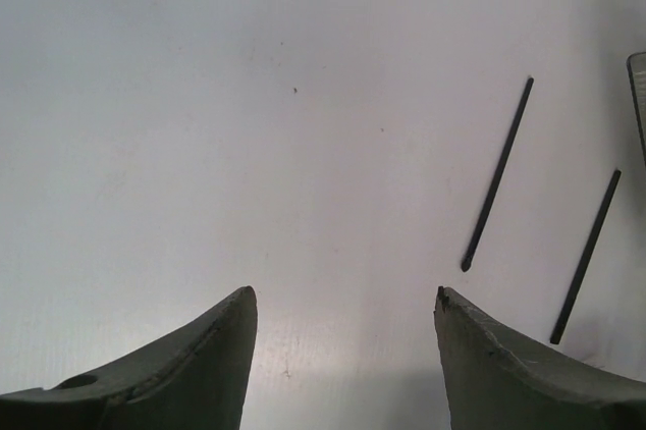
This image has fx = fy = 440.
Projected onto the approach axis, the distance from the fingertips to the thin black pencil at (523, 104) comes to 23 centimeters.
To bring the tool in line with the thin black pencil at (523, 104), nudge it right.
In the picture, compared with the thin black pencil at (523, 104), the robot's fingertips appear lower.
